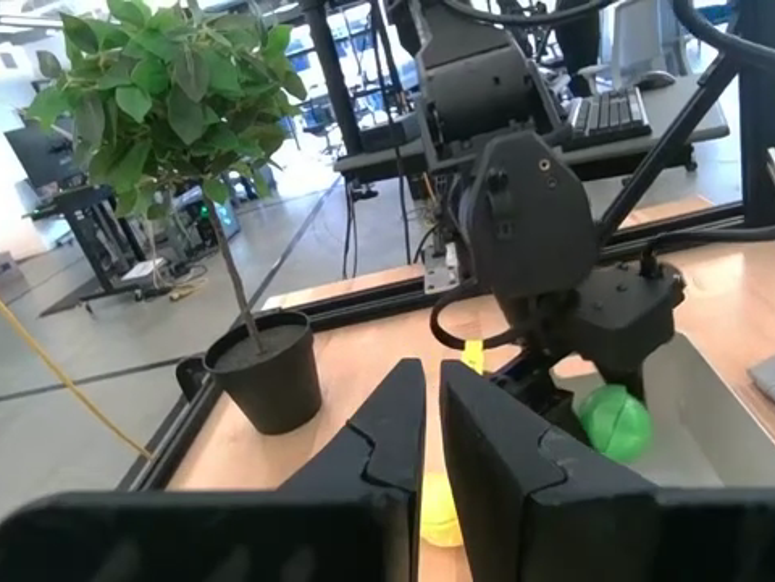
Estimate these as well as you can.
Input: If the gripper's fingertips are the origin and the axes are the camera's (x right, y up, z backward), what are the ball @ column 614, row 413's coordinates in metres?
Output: 0.140, -0.058, -0.234
